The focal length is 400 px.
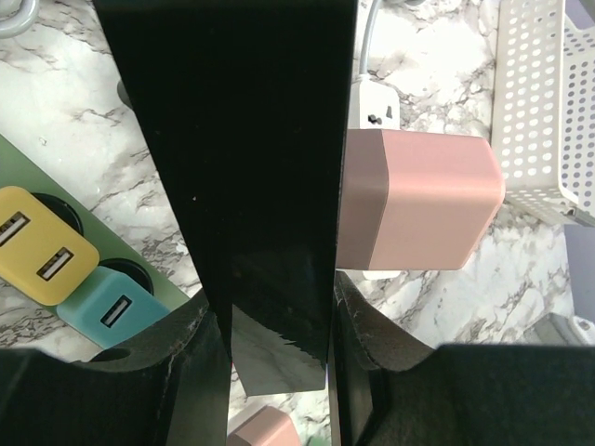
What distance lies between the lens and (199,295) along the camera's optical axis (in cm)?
11.5

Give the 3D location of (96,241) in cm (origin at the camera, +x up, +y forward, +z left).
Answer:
(-0.9, 19.4, 9.7)

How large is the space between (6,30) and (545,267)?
0.68 m

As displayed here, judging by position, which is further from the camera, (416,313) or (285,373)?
(416,313)

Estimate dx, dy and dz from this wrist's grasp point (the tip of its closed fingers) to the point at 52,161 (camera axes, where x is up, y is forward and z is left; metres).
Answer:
(0.053, 0.061, 0.122)

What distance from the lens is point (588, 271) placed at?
687mm

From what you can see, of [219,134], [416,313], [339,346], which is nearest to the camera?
[219,134]

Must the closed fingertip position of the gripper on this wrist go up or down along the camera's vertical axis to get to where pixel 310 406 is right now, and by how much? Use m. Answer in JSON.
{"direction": "down", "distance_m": 0.122}

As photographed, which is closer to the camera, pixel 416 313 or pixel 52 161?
pixel 52 161

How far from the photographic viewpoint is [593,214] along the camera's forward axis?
56.4 centimetres

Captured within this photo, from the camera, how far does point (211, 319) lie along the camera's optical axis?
0.10 meters

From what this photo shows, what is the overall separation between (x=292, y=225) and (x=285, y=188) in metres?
0.01

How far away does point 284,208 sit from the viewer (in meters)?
0.08

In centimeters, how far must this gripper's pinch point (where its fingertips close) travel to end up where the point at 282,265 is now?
6.0

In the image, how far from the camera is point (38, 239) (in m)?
0.14

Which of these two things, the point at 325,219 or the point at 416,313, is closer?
the point at 325,219

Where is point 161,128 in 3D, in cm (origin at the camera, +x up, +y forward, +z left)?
(1.5, 6.3, 2.1)

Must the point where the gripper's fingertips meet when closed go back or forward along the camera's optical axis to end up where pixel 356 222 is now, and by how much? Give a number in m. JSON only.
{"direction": "back", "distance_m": 0.040}

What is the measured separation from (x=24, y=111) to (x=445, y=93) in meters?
0.40

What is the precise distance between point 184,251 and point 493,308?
0.41m

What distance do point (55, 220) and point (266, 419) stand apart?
0.20 metres

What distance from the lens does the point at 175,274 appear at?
248 millimetres

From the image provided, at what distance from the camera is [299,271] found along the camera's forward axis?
0.09 metres

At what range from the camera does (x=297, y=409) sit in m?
0.30

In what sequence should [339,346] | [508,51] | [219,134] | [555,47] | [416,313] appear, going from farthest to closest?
[508,51], [555,47], [416,313], [339,346], [219,134]

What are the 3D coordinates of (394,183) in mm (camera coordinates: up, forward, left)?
(10, 102, -25)

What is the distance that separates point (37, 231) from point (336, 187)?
117 mm
